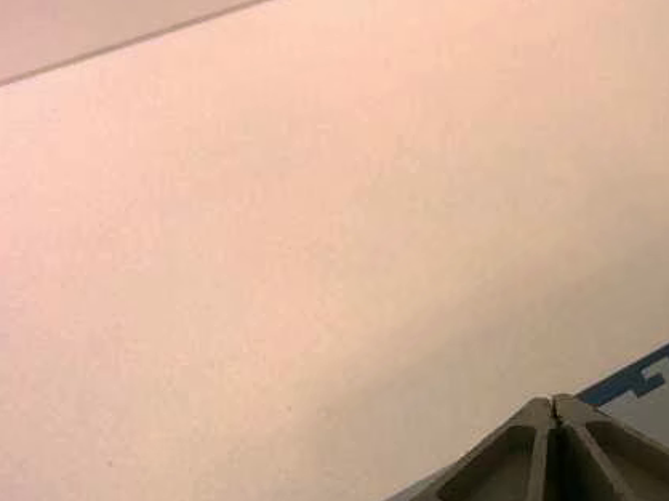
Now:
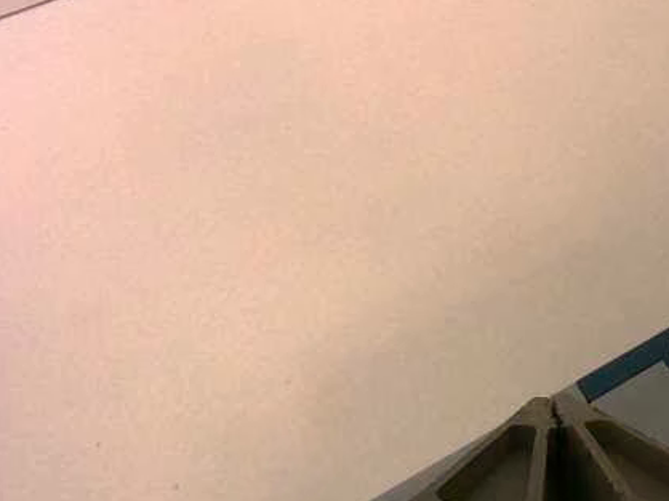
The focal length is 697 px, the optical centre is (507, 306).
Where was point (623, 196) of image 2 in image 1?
[600, 244]
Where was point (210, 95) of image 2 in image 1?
[223, 144]
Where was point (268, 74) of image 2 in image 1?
[277, 127]
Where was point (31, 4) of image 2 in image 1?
[60, 57]
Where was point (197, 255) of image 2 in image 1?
[207, 290]
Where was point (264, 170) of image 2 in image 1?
[272, 214]
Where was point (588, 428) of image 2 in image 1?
on the gripper
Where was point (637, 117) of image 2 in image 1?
[614, 174]
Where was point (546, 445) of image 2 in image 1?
on the gripper
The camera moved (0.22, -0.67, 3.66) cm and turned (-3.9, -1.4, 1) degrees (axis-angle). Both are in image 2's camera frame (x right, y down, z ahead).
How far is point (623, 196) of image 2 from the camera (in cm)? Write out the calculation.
In image 1: (600, 244)
Lens distortion: small
Corrected for the turn = (600, 244) rotated by (3.9, 1.4, -1) degrees = (617, 194)
Shift in x = 617 − 623 = -6 px, too small to triangulate
Estimated depth ≈ 42.1 cm
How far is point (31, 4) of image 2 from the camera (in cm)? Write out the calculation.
In image 1: (60, 57)
Lens distortion: too large to triangulate
Estimated depth ≈ 46.7 cm
